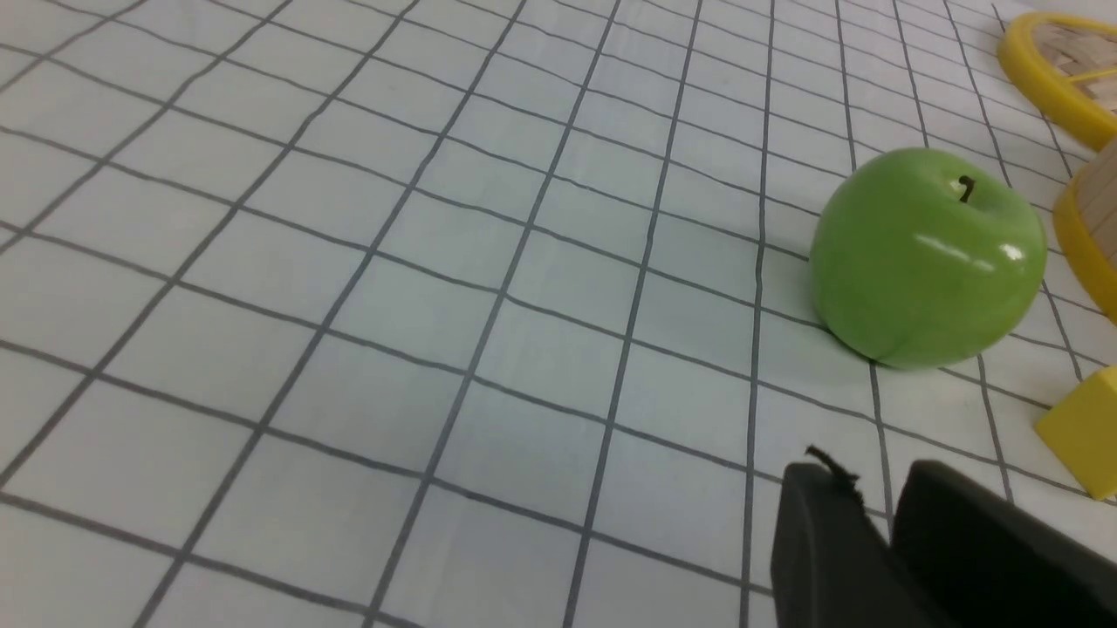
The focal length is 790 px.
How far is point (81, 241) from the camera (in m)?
0.244
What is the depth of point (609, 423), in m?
0.250
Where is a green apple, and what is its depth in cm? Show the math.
Position in the image: (928, 247)
Endpoints: (870, 357), (977, 168)
Size in pixels = √((977 − 870)² + (357 − 168)²) = 217 px
True size ≈ 7.6 cm
Depth = focal length × true size ÷ size in pixels = 790 × 7.6 ÷ 217 = 27.7 cm
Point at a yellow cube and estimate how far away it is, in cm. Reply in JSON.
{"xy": [1076, 428], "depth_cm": 28.6}
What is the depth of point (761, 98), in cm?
42.2
